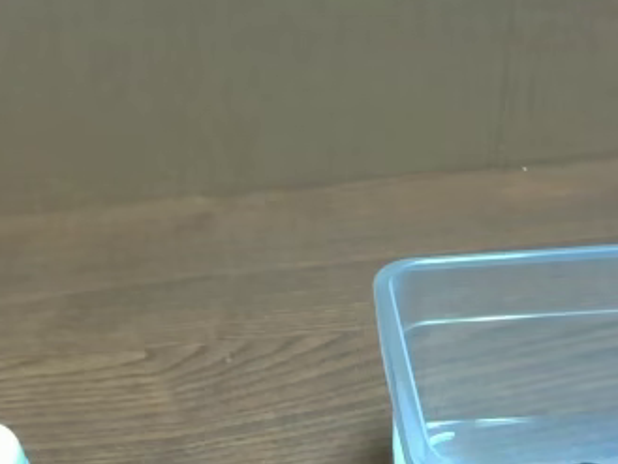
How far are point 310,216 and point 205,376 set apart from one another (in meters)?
0.225

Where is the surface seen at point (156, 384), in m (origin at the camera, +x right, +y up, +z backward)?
(-0.093, -0.093, -0.363)

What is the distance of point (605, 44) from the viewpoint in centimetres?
58.7

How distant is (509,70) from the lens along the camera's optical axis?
589 millimetres

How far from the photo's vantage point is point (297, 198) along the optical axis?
0.598m

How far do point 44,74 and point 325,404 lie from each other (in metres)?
0.407

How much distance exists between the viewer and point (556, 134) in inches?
24.48

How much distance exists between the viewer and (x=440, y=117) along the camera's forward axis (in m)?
0.603

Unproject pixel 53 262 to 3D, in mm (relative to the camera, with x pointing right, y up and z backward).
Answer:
(-221, -26, -511)

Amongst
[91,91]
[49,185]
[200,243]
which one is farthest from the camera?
[49,185]

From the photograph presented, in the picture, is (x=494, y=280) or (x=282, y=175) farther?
(x=282, y=175)

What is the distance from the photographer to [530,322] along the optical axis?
29.3 cm

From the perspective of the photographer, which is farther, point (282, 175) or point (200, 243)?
point (282, 175)

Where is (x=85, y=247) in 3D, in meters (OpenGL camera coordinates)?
(-0.200, -0.013, -0.533)

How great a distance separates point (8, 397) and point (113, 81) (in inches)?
12.32

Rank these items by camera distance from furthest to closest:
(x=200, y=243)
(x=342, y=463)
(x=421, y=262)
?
(x=200, y=243)
(x=342, y=463)
(x=421, y=262)

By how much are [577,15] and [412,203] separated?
22.2 cm

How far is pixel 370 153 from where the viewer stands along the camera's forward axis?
613mm

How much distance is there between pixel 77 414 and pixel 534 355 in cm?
25.2

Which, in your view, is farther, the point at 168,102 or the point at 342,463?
the point at 168,102

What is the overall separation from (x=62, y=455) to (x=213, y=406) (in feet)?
0.280

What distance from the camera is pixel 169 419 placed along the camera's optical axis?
33.5cm

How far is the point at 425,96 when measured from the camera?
1.946 feet
